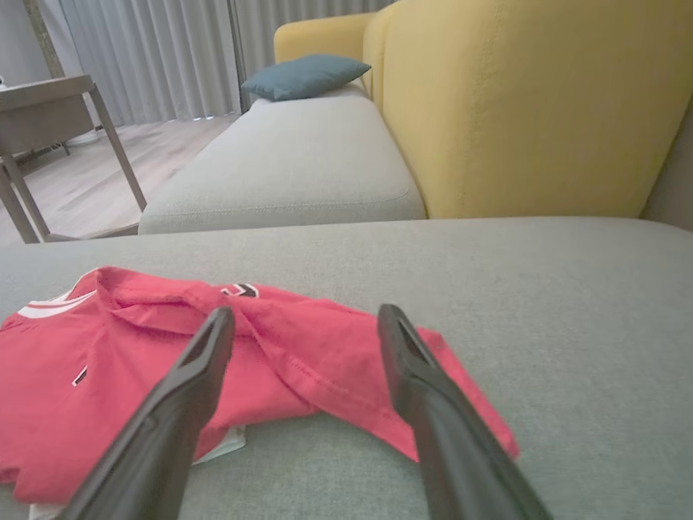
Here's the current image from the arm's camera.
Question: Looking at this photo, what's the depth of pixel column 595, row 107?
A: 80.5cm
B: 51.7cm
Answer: B

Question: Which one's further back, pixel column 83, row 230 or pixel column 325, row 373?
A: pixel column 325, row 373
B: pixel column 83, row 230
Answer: B

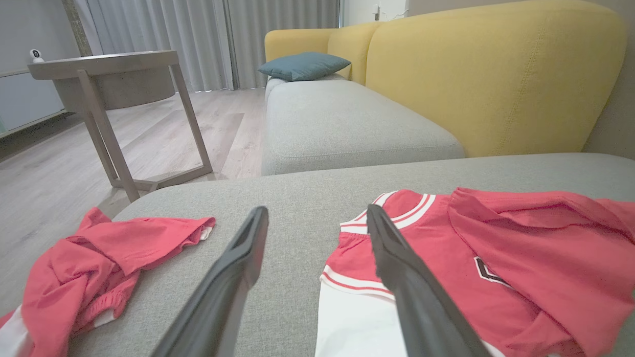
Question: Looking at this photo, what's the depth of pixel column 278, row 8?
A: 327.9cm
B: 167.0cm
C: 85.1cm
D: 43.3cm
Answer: A

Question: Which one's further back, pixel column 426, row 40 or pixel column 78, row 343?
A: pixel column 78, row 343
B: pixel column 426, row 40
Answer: B

